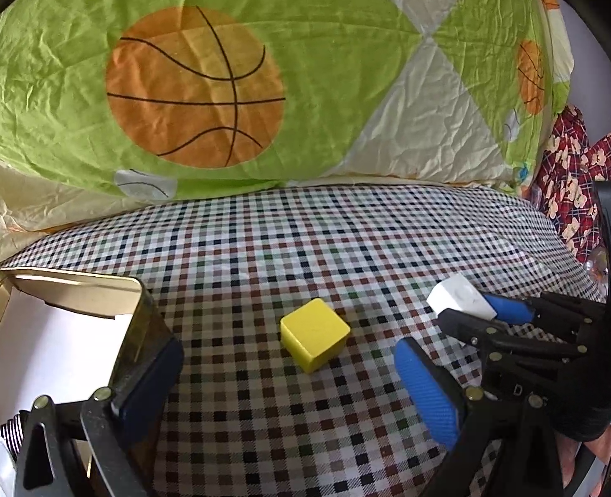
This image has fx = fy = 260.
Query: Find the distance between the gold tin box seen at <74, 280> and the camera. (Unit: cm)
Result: 11 cm
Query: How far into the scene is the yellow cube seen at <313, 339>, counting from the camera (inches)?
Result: 5 in
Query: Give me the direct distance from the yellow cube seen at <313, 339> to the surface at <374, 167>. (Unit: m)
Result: 0.23 m
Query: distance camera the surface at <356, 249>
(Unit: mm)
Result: 220 mm
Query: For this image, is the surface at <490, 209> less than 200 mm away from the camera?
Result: no
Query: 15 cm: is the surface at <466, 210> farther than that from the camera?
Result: yes
